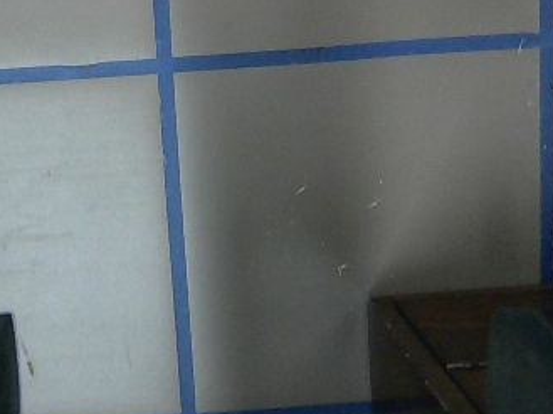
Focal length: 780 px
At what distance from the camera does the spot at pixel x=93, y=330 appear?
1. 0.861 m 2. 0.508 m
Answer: 2
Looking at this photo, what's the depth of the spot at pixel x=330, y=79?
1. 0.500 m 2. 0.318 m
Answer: 1
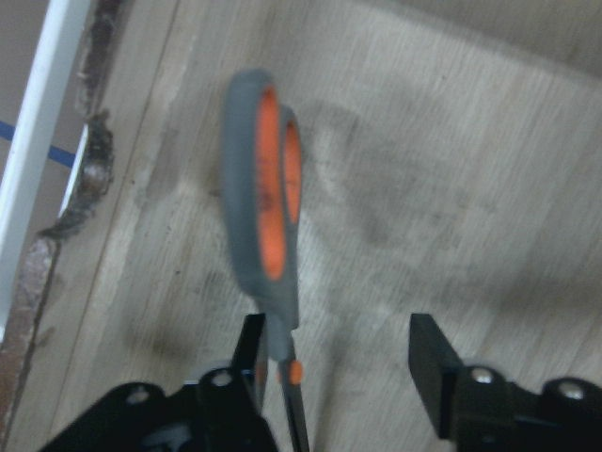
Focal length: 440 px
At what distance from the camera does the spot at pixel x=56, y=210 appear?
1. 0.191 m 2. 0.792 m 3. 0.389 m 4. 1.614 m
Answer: 1
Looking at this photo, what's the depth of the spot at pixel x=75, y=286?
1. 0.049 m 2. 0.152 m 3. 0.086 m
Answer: 2
